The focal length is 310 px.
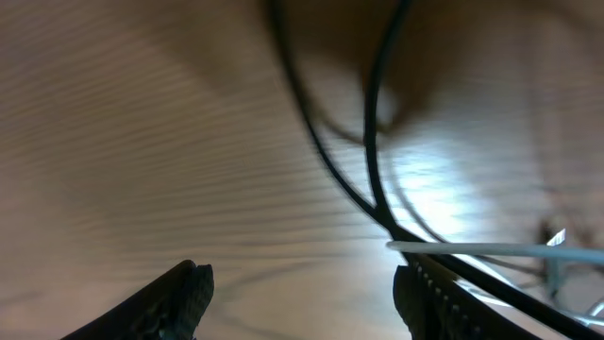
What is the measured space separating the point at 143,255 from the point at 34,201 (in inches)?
3.18

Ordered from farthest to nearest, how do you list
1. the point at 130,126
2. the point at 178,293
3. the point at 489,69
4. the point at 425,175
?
the point at 130,126 → the point at 425,175 → the point at 489,69 → the point at 178,293

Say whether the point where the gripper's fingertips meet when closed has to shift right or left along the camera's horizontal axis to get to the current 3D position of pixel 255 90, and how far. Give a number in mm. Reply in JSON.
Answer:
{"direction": "left", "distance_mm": 20}

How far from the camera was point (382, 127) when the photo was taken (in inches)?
5.10

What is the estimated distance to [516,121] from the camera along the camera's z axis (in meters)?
0.117

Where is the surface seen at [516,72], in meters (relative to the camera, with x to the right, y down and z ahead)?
(0.077, -0.035, 0.110)

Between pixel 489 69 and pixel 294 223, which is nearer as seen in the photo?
pixel 489 69

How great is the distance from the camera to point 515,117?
0.117 metres

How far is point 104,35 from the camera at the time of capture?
0.450 ft

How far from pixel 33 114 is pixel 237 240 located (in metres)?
0.132

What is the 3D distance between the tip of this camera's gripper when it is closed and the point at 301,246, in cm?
7.4

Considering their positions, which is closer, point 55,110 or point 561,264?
point 561,264

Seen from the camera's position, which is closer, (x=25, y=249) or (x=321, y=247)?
(x=321, y=247)

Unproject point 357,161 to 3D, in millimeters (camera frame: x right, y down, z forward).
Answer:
(24, -4, 139)

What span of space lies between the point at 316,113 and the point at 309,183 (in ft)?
0.116

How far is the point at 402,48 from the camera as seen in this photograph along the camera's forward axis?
0.114 m

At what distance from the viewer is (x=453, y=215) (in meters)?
0.141

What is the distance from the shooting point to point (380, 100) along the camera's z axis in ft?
0.409

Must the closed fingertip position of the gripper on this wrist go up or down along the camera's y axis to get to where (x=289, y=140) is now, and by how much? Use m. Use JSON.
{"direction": "up", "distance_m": 0.048}

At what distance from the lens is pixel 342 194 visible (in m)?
0.148

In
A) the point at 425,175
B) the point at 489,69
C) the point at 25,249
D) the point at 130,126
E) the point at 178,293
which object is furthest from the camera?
the point at 25,249

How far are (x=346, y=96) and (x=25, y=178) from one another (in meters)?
0.208

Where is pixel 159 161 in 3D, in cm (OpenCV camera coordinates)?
(-7.7, -0.5, 16.3)

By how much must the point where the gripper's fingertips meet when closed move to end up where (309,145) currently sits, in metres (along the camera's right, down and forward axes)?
(0.003, -0.045, 0.045)

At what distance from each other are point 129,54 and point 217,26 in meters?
0.047

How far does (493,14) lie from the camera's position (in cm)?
10.4

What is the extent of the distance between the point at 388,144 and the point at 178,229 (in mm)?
131
